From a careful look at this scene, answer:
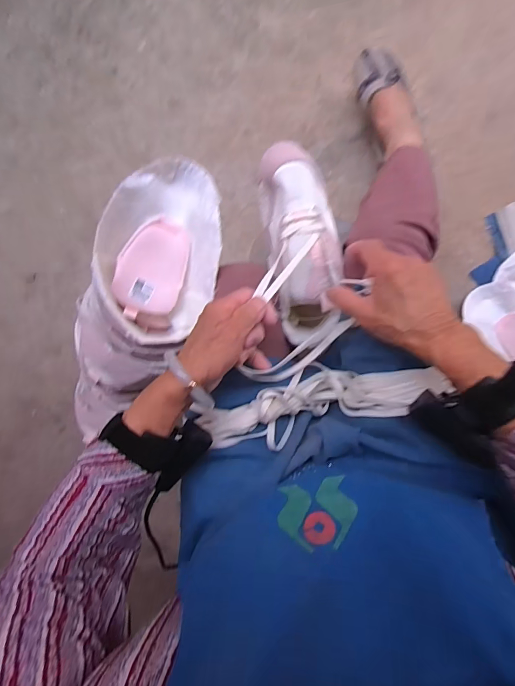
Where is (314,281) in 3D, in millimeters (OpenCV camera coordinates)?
(67, -72, 433)

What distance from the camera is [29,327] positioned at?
0.920 metres

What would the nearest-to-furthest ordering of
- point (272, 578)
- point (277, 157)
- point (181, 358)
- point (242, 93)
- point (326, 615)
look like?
point (326, 615), point (272, 578), point (181, 358), point (277, 157), point (242, 93)

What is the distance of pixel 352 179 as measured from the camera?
30.59 inches

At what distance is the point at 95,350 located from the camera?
1.461 ft

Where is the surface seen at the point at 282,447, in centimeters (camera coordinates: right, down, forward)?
(2.8, 11.8, 42.1)

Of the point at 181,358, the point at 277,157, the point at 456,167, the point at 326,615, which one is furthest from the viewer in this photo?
the point at 456,167

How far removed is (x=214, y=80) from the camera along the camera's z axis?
0.824 meters

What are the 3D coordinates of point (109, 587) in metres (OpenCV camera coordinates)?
(-0.129, 0.214, 0.326)

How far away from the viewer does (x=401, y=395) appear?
1.255 ft

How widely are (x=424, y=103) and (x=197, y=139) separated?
0.476 metres

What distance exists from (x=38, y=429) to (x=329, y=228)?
898 millimetres

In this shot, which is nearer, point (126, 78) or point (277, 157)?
point (277, 157)

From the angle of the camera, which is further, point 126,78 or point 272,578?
point 126,78

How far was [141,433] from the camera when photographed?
322 millimetres

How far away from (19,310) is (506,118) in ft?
3.755

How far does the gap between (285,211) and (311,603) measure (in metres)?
0.376

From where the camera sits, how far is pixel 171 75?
841mm

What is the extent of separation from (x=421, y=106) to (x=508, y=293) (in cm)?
40.7

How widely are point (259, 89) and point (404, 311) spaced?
2.374ft

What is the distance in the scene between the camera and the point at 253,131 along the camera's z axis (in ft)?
2.668

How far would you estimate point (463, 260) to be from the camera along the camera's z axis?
0.724 meters

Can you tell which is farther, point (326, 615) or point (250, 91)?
point (250, 91)
